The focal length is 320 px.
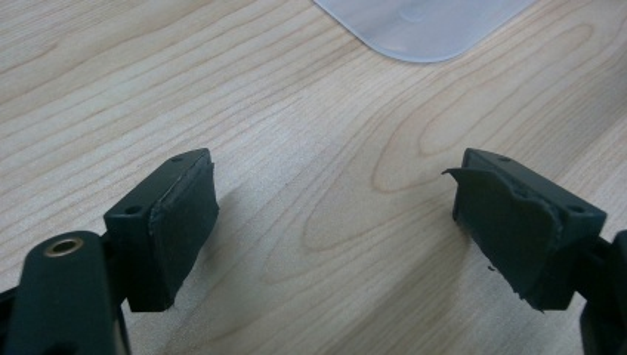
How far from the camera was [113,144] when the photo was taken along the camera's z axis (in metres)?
0.113

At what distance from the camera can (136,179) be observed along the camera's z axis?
0.353ft

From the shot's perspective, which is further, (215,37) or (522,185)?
(215,37)

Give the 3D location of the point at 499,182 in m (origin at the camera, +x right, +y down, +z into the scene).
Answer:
(0.042, 0.001, 0.073)

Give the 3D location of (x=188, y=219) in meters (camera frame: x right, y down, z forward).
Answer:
(-0.029, 0.010, 0.075)

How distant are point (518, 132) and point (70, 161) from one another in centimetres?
16.0

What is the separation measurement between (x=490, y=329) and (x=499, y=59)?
10.4 cm

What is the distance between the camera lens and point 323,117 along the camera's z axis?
11.8cm

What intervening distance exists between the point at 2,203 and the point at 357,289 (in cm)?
11.7

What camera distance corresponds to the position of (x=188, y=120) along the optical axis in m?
0.117

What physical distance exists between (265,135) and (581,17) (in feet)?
0.494

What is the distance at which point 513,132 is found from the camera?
0.117 meters

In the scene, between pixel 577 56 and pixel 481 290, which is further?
pixel 577 56

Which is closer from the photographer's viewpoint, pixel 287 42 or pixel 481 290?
pixel 481 290

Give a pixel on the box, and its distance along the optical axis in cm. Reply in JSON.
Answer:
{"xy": [422, 28], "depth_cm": 13.7}

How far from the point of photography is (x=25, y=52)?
0.424ft

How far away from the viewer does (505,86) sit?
0.126m

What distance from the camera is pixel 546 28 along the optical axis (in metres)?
0.139
